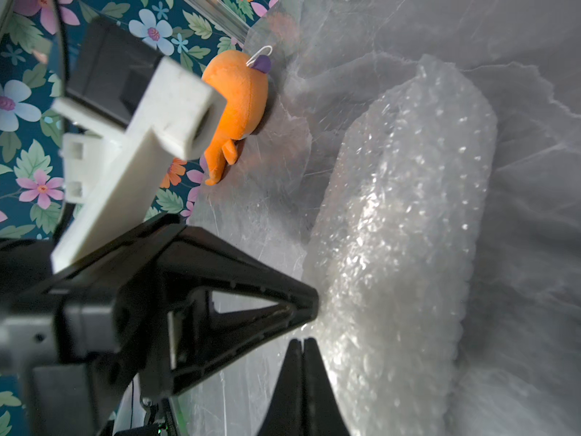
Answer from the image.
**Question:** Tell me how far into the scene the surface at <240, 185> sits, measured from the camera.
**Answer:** That's 410 millimeters.

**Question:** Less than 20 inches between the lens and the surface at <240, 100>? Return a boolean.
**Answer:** true

